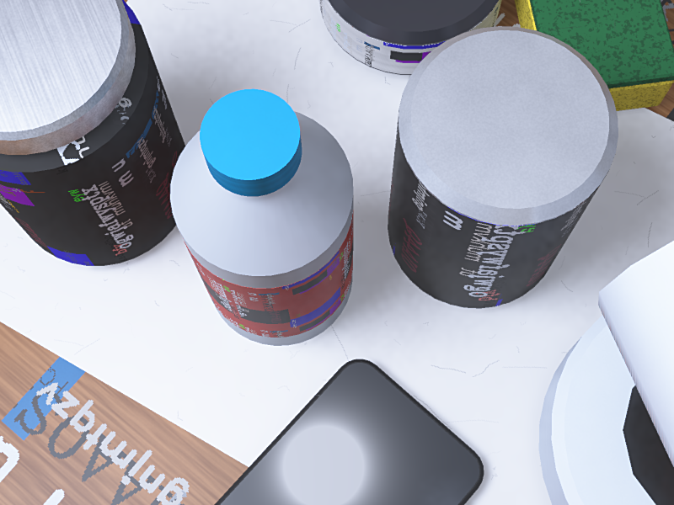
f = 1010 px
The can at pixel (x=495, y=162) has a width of 3 inches.
